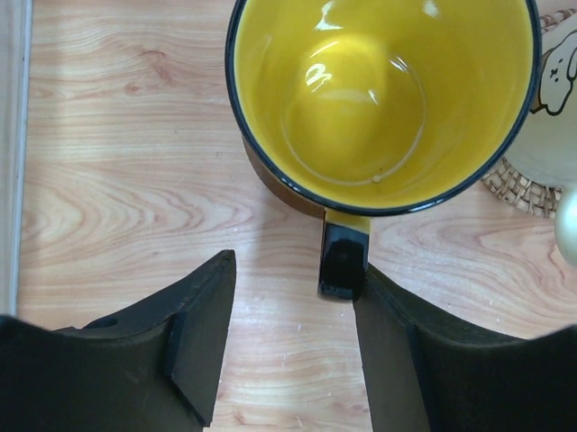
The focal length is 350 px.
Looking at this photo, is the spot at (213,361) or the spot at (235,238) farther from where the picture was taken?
the spot at (235,238)
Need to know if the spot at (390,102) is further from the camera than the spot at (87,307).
no
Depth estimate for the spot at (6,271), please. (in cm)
about 20.2 centimeters
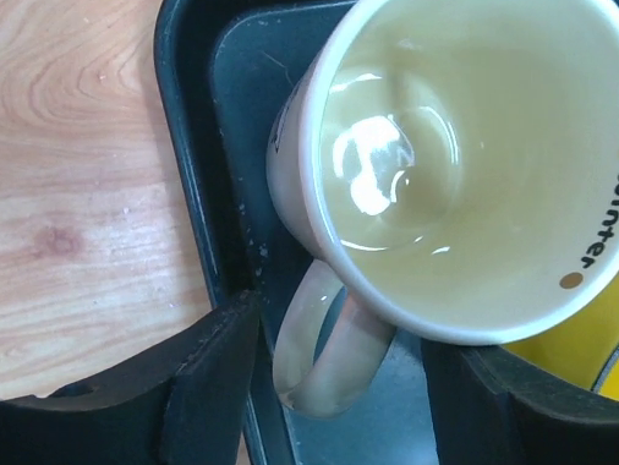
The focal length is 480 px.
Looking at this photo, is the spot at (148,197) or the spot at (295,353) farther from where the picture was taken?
the spot at (148,197)
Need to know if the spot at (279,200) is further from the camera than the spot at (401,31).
yes
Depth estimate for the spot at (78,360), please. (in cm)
about 17.8 centimeters
